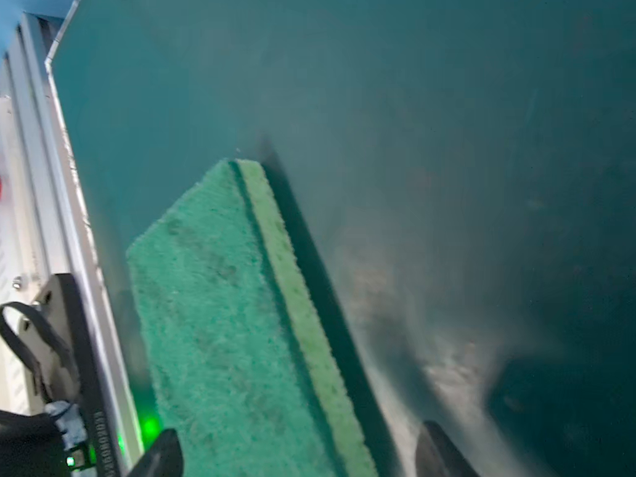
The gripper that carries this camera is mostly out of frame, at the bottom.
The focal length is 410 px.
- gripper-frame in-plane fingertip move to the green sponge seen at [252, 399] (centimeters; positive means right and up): [-1.3, -2.2]
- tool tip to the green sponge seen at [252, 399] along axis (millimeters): 35
